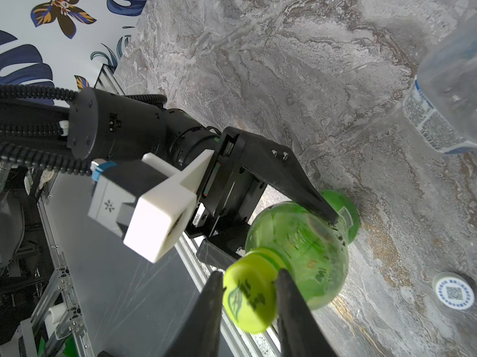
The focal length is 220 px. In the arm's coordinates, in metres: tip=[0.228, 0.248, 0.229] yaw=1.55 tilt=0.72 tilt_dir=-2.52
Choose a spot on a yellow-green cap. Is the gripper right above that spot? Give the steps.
Yellow-green cap: at (250, 294)
Going straight down, the gripper lands at: (251, 283)
Gap right in the picture ≈ 0.000 m
Gap up in the picture ≈ -0.004 m
Picture right, in the arm's axes = (cos(yaw), sin(yaw)) = (cos(1.55), sin(1.55)) = (0.021, 1.000)
Picture up, in the arm's axes = (-sin(yaw), cos(yaw)) = (-1.000, 0.021)
Move = gap right × picture right + gap up × picture up = 0.000 × (0.021, 1.000) + (-0.004) × (-1.000, 0.021) = (0.004, 0.000) m
Goal = tip + move = (0.228, 0.248) + (0.004, 0.000) = (0.232, 0.248) m
Length of the move = √(0.004² + 0.000²) = 0.004 m
Lined up (within 0.02 m)? 0.004 < 0.02, so yes
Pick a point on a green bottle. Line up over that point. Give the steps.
Green bottle: at (293, 241)
Going straight down, the gripper lands at: (251, 283)
Gap right in the picture ≈ 0.007 m
Gap up in the picture ≈ 0.009 m
Picture right, in the arm's axes = (cos(yaw), sin(yaw)) = (cos(1.55), sin(1.55)) = (0.021, 1.000)
Picture up, in the arm's axes = (-sin(yaw), cos(yaw)) = (-1.000, 0.021)
Move = gap right × picture right + gap up × picture up = 0.007 × (0.021, 1.000) + 0.009 × (-1.000, 0.021) = (-0.009, 0.007) m
Goal = tip + move = (0.228, 0.248) + (-0.009, 0.007) = (0.219, 0.255) m
Length of the move = √((-0.009)² + 0.007²) = 0.011 m
Already lined up (within 0.02 m)? 0.011 < 0.02, so yes
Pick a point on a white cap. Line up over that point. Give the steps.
White cap: at (453, 290)
Going straight down, the gripper lands at: (251, 283)
Gap right in the picture ≈ 0.122 m
Gap up in the picture ≈ -0.057 m
Picture right, in the arm's axes = (cos(yaw), sin(yaw)) = (cos(1.55), sin(1.55)) = (0.021, 1.000)
Picture up, in the arm's axes = (-sin(yaw), cos(yaw)) = (-1.000, 0.021)
Move = gap right × picture right + gap up × picture up = 0.122 × (0.021, 1.000) + (-0.057) × (-1.000, 0.021) = (0.060, 0.121) m
Goal = tip + move = (0.228, 0.248) + (0.060, 0.121) = (0.288, 0.369) m
Length of the move = √(0.060² + 0.121²) = 0.135 m
Already lined up (within 0.02 m)? 0.135 ≥ 0.02, so no
